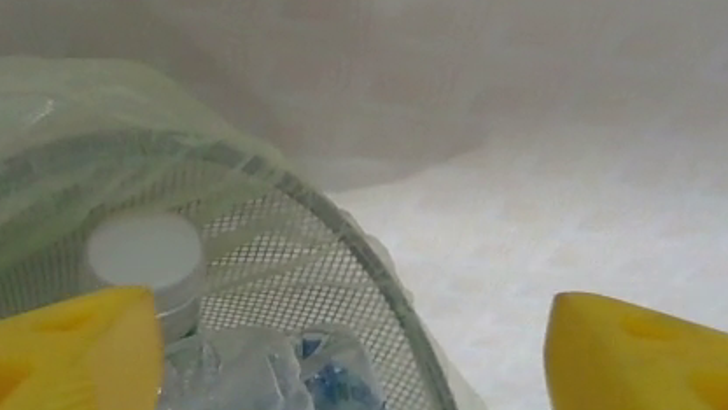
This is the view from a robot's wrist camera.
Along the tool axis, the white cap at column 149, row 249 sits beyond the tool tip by 10.2 cm.
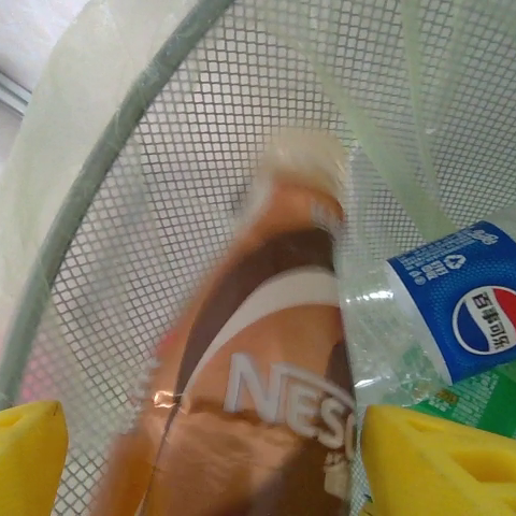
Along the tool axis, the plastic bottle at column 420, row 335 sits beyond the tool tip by 7.1 cm.
